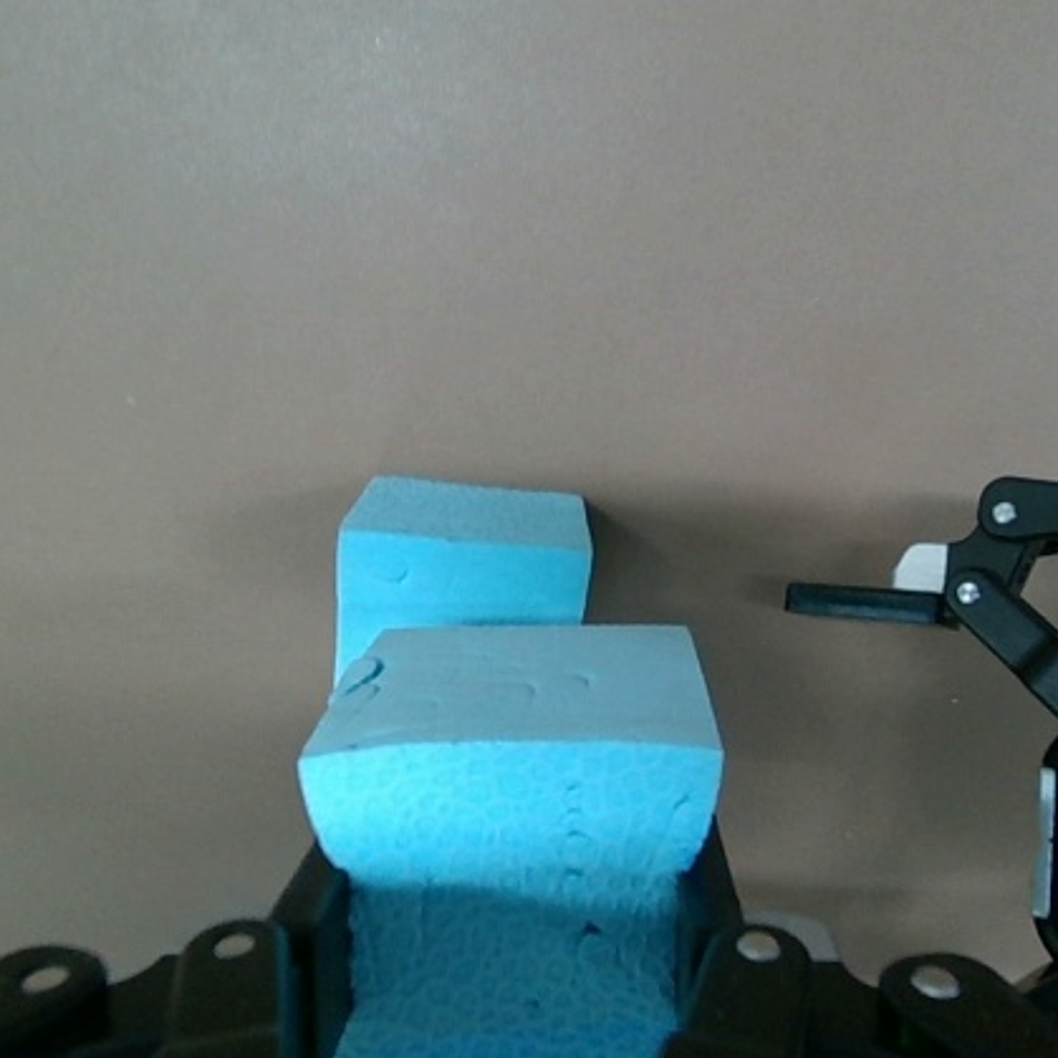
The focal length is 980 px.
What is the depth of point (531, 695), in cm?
15.7
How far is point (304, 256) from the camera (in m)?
0.260
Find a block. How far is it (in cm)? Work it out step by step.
Location: (433, 551)
Edge pixels: (337, 579), (589, 579)
Size in the image = 589 − 337 = 252 px
Actual size ≈ 5.8 cm
Distance from the camera = focal length × actual size / size in the image = 980 × 5.8 / 252 = 22.6 cm
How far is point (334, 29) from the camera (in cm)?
24.8
